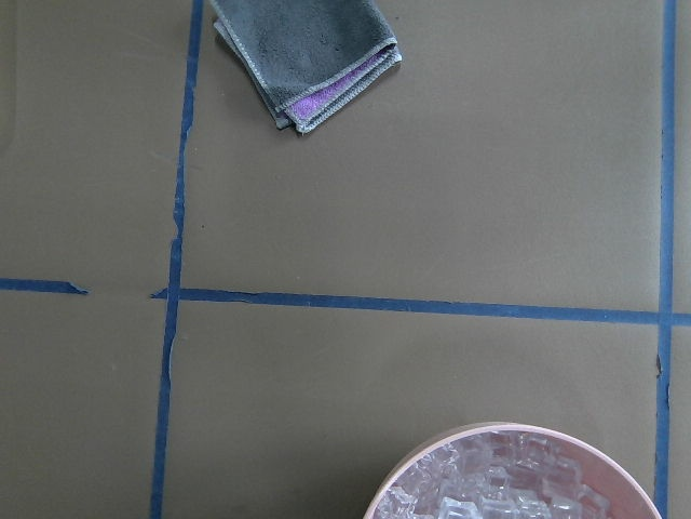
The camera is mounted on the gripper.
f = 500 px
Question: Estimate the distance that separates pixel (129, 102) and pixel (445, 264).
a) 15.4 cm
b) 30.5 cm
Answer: b)

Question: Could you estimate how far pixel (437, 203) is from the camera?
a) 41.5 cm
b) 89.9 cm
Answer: a)

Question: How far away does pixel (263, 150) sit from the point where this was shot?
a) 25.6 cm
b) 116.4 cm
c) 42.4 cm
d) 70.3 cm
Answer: c)

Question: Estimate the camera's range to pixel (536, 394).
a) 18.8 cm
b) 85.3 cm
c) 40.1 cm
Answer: c)

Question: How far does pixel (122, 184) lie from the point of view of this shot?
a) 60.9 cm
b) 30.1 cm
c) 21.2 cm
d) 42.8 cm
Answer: d)

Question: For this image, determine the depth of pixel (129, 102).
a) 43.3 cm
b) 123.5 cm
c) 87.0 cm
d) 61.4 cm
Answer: a)

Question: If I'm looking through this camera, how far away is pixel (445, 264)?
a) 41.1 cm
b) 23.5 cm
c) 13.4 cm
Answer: a)

